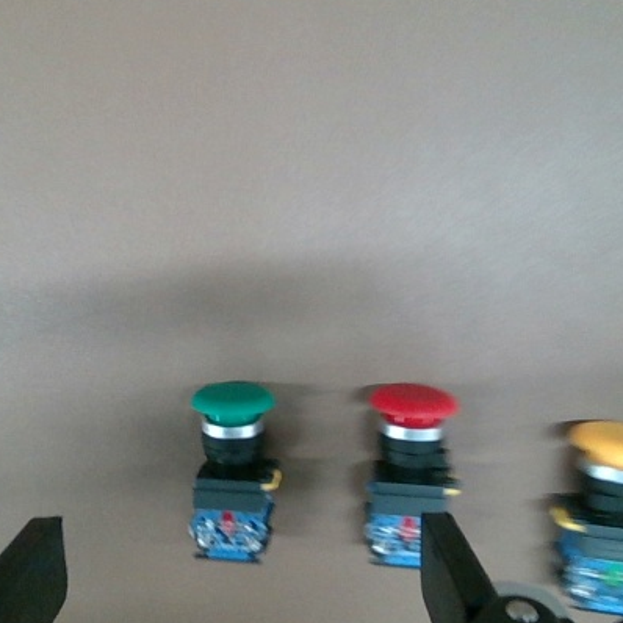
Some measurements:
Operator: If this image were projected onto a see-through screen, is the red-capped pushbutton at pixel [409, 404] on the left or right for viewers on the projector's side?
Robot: right
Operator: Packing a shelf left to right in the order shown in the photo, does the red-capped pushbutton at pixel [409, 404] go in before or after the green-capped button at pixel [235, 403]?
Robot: after
